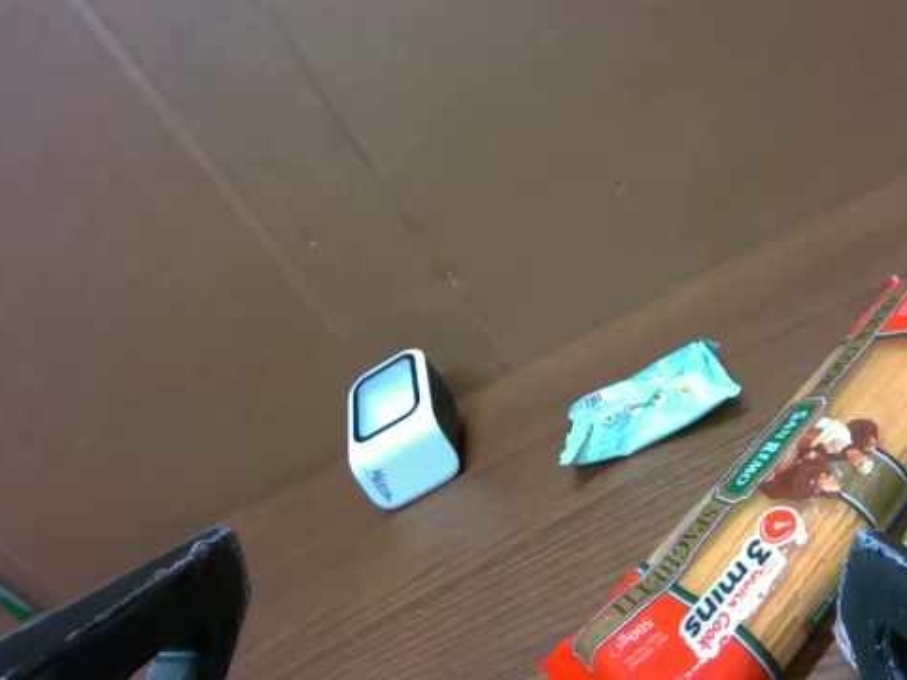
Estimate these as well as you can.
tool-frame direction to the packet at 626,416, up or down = down
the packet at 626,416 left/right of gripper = right
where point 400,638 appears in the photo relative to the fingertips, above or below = below
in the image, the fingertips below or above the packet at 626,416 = below
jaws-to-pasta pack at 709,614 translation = 6.9 centimetres to the right, 14.0 centimetres down, 11.3 centimetres forward
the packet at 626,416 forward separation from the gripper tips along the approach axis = 30.3 centimetres
